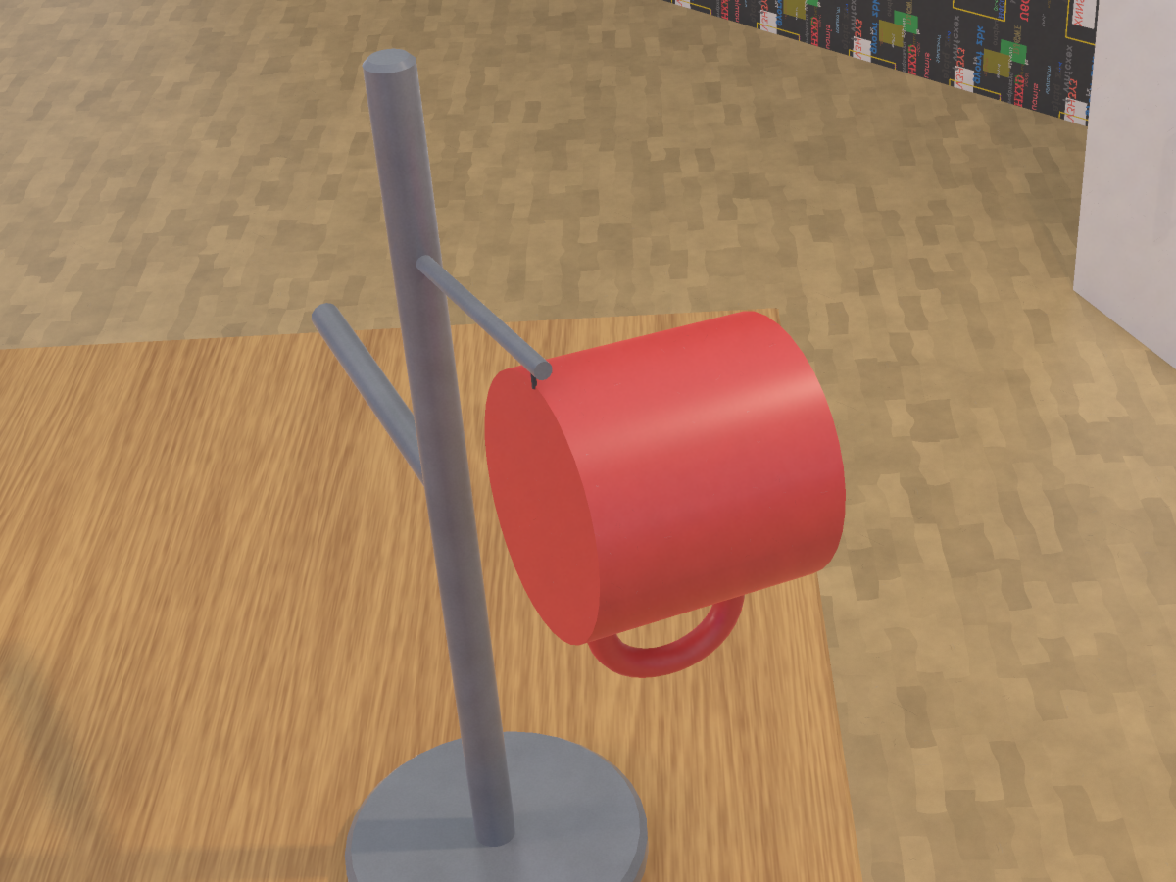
<question>whether the surface at (521, 45) is farther from the viewer than the mug at (664, 483)
Return a boolean.</question>
<answer>True</answer>
<question>Distance of the surface at (954, 764) from the lens, in cm? A rough figure will do. Just the number.</question>
<answer>181</answer>
<question>distance from camera to the surface at (797, 333), in cm? A rough figure will do. Just the number.</question>
<answer>252</answer>
